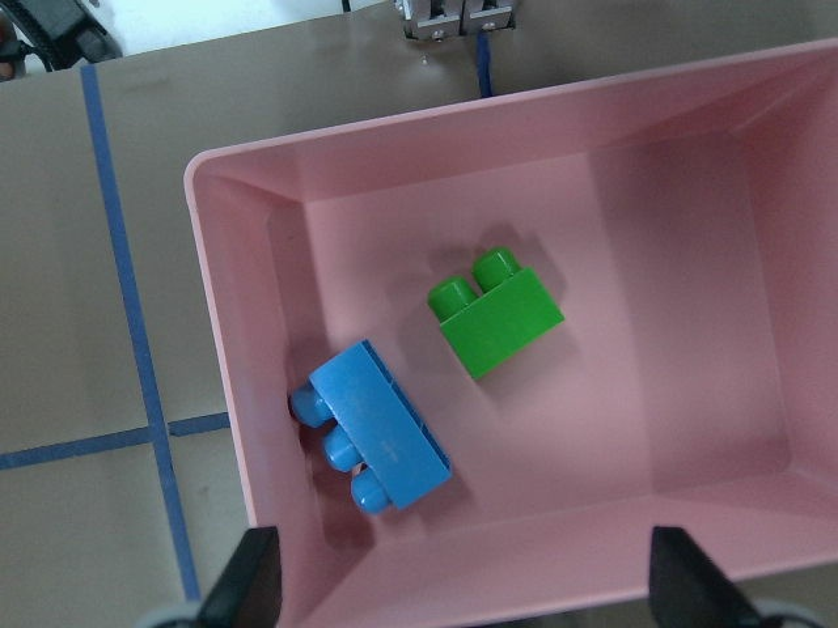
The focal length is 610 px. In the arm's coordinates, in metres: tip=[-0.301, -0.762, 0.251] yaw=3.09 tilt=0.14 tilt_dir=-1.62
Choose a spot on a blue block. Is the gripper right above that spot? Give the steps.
Blue block: at (380, 432)
Going straight down, the gripper lands at: (445, 413)
Gap right in the image ≈ -0.040 m
Gap up in the image ≈ -0.006 m
Image right, in the arm's axes = (cos(yaw), sin(yaw)) = (cos(3.09), sin(3.09)) = (-0.999, 0.052)
Image up, in the arm's axes = (-sin(yaw), cos(yaw)) = (-0.052, -0.999)
Move = gap right * image right + gap up * image up = -0.040 * (-0.999, 0.052) + (-0.006) * (-0.052, -0.999) = (0.040, 0.004) m
Goal = tip + move = (-0.301, -0.762) + (0.040, 0.004) = (-0.261, -0.758) m
Distance to move = sqrt(0.040^2 + 0.004^2) = 0.040 m
Lined up (within 0.02 m)? 0.040 >= 0.02, so no
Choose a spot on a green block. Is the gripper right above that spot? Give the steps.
Green block: at (487, 327)
Going straight down, the gripper lands at: (445, 413)
Gap right in the image ≈ 0.025 m
Gap up in the image ≈ 0.055 m
Image right, in the arm's axes = (cos(yaw), sin(yaw)) = (cos(3.09), sin(3.09)) = (-0.999, 0.052)
Image up, in the arm's axes = (-sin(yaw), cos(yaw)) = (-0.052, -0.999)
Move = gap right * image right + gap up * image up = 0.025 * (-0.999, 0.052) + 0.055 * (-0.052, -0.999) = (-0.028, -0.054) m
Goal = tip + move = (-0.301, -0.762) + (-0.028, -0.054) = (-0.329, -0.816) m
Distance to move = sqrt((-0.028)^2 + (-0.054)^2) = 0.061 m
Lined up (within 0.02 m)? 0.061 >= 0.02, so no
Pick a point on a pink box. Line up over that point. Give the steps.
Pink box: at (668, 196)
Going straight down, the gripper lands at: (445, 413)
Gap right in the image ≈ 0.147 m
Gap up in the image ≈ 0.138 m
Image right, in the arm's axes = (cos(yaw), sin(yaw)) = (cos(3.09), sin(3.09)) = (-0.999, 0.052)
Image up, in the arm's axes = (-sin(yaw), cos(yaw)) = (-0.052, -0.999)
Move = gap right * image right + gap up * image up = 0.147 * (-0.999, 0.052) + 0.138 * (-0.052, -0.999) = (-0.154, -0.130) m
Goal = tip + move = (-0.301, -0.762) + (-0.154, -0.130) = (-0.455, -0.892) m
Distance to move = sqrt((-0.154)^2 + (-0.130)^2) = 0.202 m
Lined up before moving (within 0.02 m)? 0.202 >= 0.02, so no
